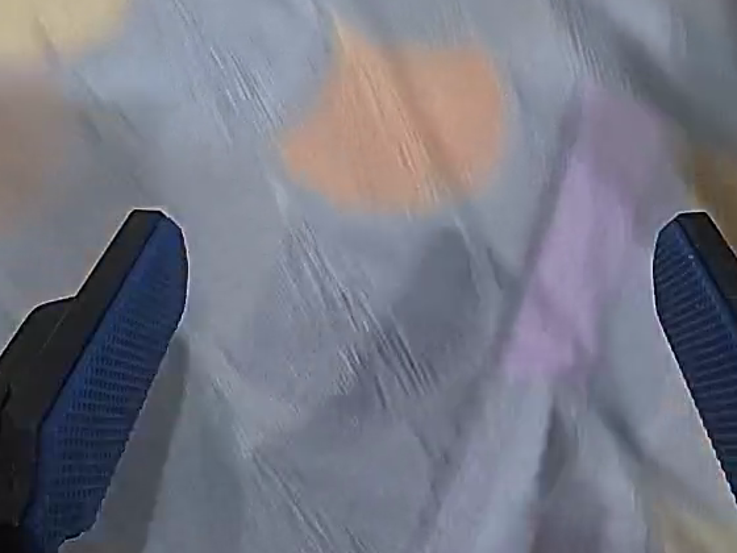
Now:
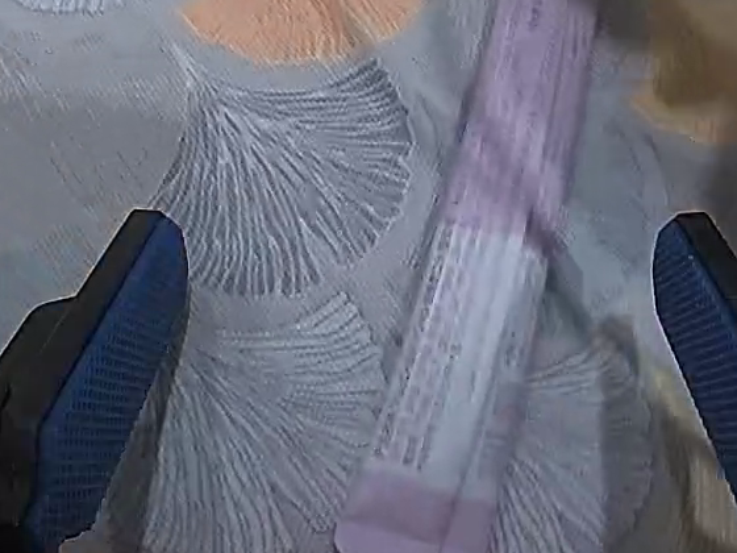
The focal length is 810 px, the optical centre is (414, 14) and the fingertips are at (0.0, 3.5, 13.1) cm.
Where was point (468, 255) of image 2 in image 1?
[519, 396]
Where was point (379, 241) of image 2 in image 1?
[441, 376]
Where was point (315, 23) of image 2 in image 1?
[400, 172]
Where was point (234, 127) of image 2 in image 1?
[321, 264]
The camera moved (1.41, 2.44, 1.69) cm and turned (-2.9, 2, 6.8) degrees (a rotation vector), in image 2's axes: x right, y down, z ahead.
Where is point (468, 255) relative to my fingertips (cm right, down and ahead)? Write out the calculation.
Match in image 1: (519, 396)
Lens distortion: too large to triangulate
Depth ≈ 13.8 cm
Right of the camera = (x − centre x) × depth / focal length = (468 − 414) × 13.8 / 810 = 0.9 cm
Down from the camera = (y − centre y) × depth / focal length = (255 − 14) × 13.8 / 810 = 4.1 cm
Offset = (right, down, depth) − fingertips = (0.9, 4.1, 13.8) − (0.0, 3.5, 13.1) = (0.9, 0.6, 0.7) cm
Between the fingers? maybe
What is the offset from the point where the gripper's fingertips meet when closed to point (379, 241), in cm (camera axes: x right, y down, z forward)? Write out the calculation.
Match in image 1: (441, 376)
Lens distortion: too large to triangulate
Depth ≈ 13.7 cm
Right of the camera = (x − centre x) × depth / focal length = (379 − 414) × 13.7 / 810 = -0.6 cm
Down from the camera = (y − centre y) × depth / focal length = (241 − 14) × 13.7 / 810 = 3.8 cm
Offset = (right, down, depth) − fingertips = (-0.6, 3.8, 13.7) − (0.0, 3.5, 13.1) = (-0.6, 0.3, 0.6) cm
Between the fingers? maybe
